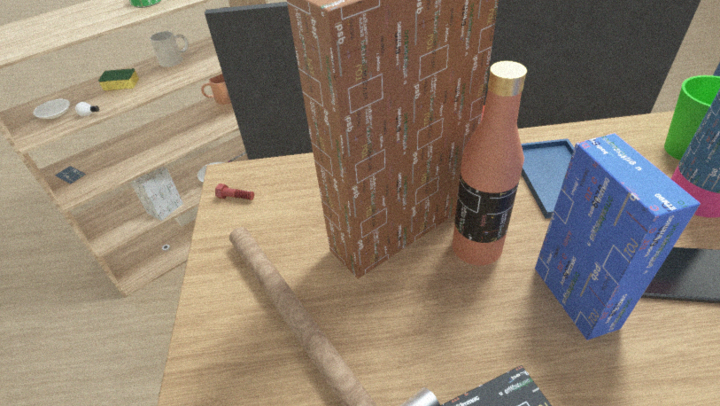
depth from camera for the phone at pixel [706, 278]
about 0.484 m
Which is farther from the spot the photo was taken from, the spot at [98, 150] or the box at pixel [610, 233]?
the spot at [98, 150]
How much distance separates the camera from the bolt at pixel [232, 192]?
about 0.629 m
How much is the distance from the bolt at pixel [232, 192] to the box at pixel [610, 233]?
about 0.462 m
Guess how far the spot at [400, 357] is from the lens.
about 0.452 m
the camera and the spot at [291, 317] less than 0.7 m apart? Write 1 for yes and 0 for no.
1
